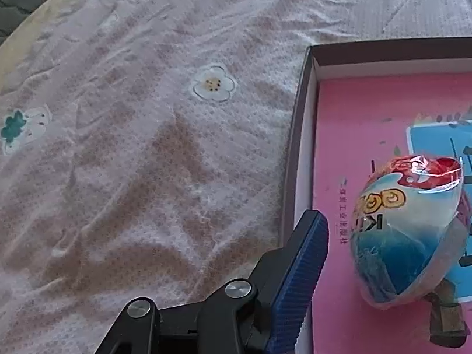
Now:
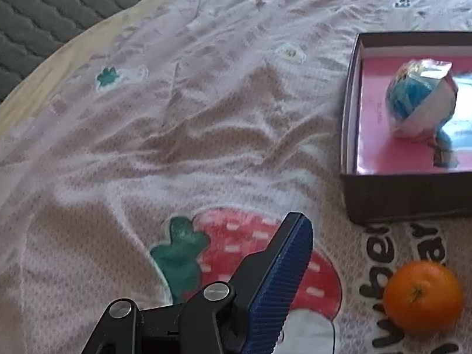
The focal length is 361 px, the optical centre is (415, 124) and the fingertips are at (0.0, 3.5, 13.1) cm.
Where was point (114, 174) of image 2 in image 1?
[28, 326]
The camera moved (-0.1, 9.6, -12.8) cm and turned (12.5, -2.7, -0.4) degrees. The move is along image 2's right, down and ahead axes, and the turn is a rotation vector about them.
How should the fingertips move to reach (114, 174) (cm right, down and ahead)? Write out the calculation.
In image 1: (28, 326)
Lens distortion: too large to triangulate
Depth ≈ 19.7 cm
Right of the camera ≈ -22.4 cm
Down from the camera ≈ 3.7 cm
Offset = (right, down, depth) - fingertips = (-22.4, 3.7, 19.7) - (0.0, 3.5, 13.1) = (-22.4, 0.2, 6.6) cm
If I closed now, would that point be between the fingertips? no
